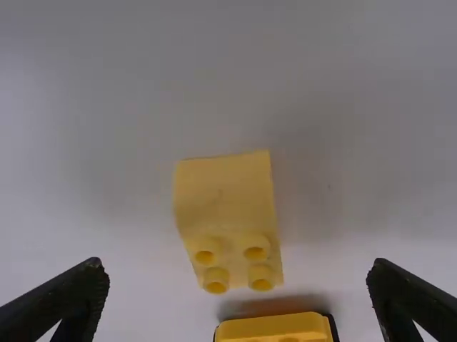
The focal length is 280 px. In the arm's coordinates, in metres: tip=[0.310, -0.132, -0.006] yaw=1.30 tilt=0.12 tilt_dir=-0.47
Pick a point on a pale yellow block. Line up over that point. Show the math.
Pale yellow block: pixel (225, 202)
Spot straight below the gripper: (236, 266)
Error right in the image ≈ -0.003 m
Error up in the image ≈ 0.027 m
Image right, in the arm's axes = (cos(yaw), sin(yaw)) = (cos(1.30), sin(1.30)) = (0.267, 0.964)
Image up, in the arm's axes = (-sin(yaw), cos(yaw)) = (-0.964, 0.267)
Move = error right * image right + error up * image up = -0.003 * (0.267, 0.964) + 0.027 * (-0.964, 0.267) = (-0.027, 0.004) m
Goal = tip + move = (0.310, -0.132) + (-0.027, 0.004) = (0.283, -0.128) m
Length of the move = sqrt((-0.027)^2 + 0.004^2) = 0.027 m
Lined up to begin with (within 0.02 m)? 0.027 >= 0.02, so no
